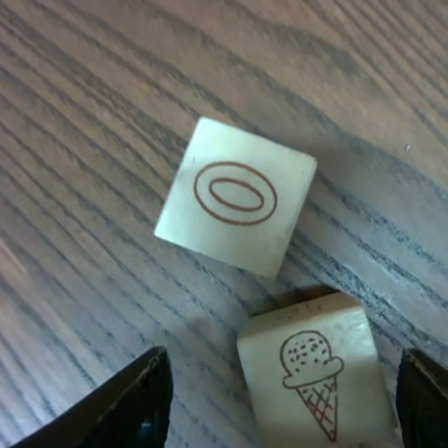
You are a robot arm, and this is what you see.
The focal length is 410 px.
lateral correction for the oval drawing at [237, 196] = left
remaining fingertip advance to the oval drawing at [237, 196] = 1.4 cm
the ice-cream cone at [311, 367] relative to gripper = right: 0.7 cm, up: 0.5 cm, back: 0.4 cm
